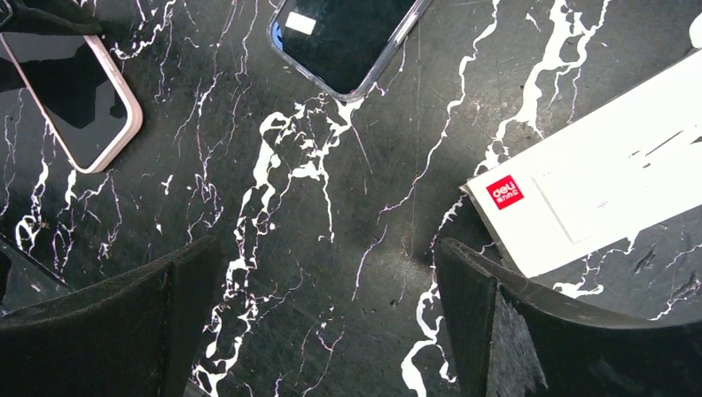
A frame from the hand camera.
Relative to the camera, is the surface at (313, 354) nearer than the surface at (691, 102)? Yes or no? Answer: no
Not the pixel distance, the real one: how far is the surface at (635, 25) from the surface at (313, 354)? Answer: Looks like 25.7 cm.
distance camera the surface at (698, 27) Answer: Estimated at 17.6 cm.
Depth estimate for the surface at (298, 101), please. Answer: 24.2 cm, roughly.
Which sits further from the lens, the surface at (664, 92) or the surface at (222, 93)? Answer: It would be the surface at (222, 93).
